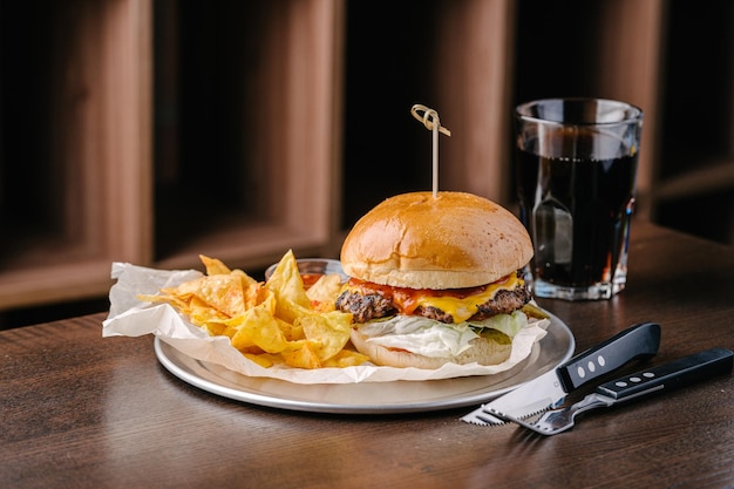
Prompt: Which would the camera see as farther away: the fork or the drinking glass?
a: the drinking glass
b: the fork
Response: a

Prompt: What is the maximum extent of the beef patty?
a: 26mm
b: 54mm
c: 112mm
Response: c

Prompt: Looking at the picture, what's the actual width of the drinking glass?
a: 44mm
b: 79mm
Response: b

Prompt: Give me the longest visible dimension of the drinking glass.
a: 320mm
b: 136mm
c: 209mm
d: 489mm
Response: b

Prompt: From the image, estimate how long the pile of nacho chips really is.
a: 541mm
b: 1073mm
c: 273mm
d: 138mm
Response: d

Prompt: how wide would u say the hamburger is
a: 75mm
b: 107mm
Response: b

